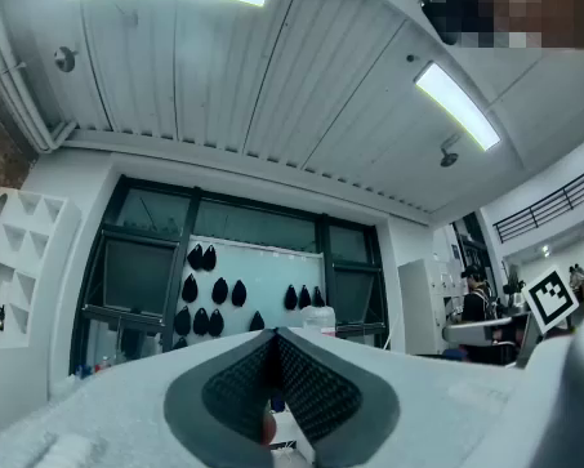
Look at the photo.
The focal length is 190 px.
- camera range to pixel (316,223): 277.1 cm
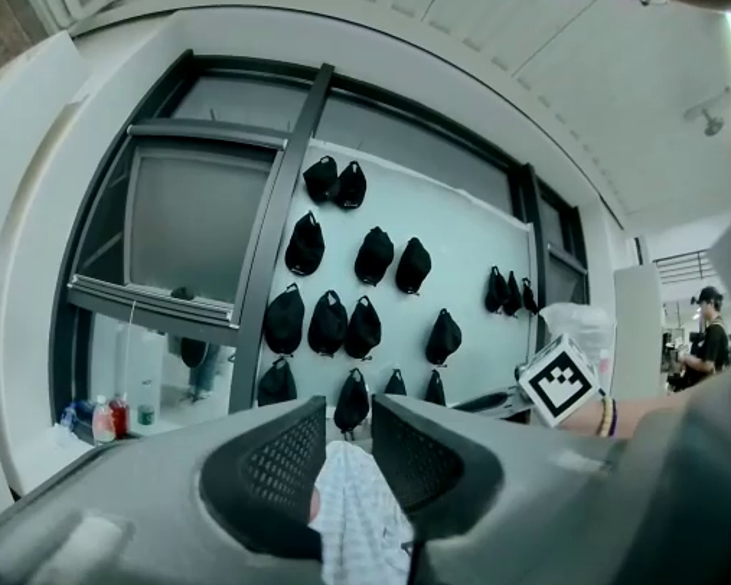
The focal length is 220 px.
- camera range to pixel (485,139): 133.7 cm
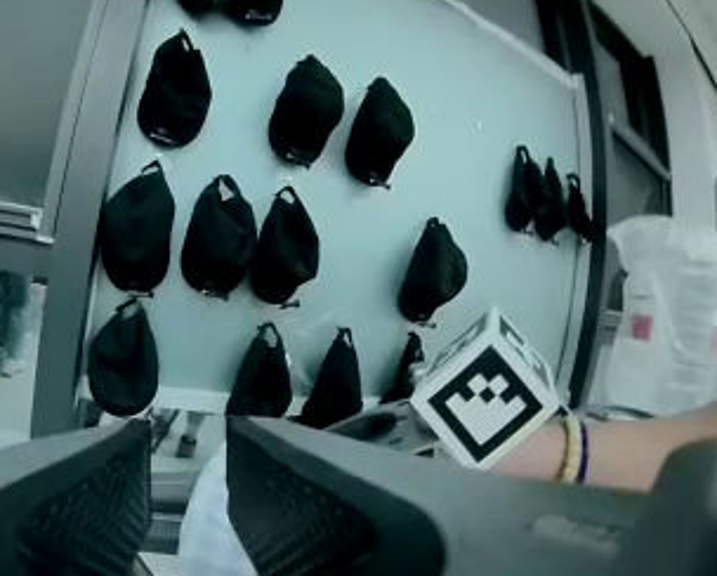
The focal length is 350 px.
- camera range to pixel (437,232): 96.0 cm
